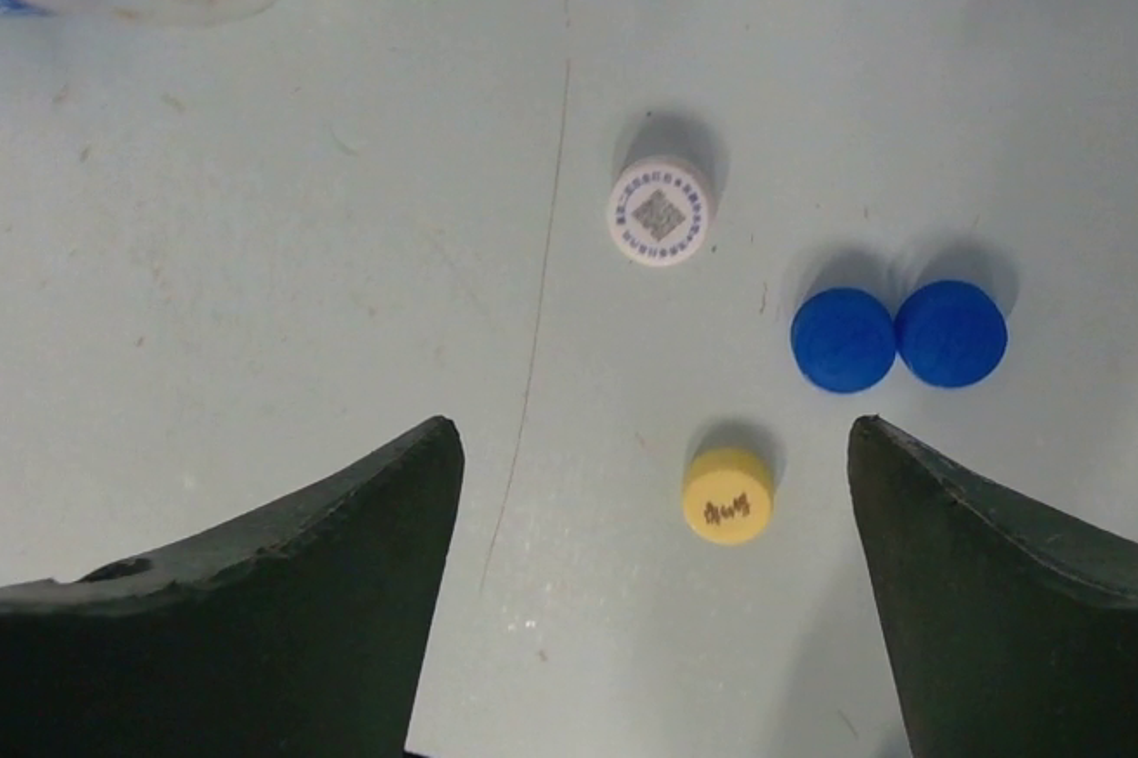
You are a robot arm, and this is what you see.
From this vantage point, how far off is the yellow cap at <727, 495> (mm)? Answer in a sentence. The yellow cap at <727, 495> is at a depth of 237 millimeters.
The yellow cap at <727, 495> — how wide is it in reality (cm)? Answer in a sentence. The physical width of the yellow cap at <727, 495> comes out to 2.9 centimeters.
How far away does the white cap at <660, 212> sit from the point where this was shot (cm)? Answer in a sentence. The camera is separated from the white cap at <660, 212> by 20.8 centimeters.
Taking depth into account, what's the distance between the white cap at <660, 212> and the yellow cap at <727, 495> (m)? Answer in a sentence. The white cap at <660, 212> and the yellow cap at <727, 495> are 0.092 meters apart.
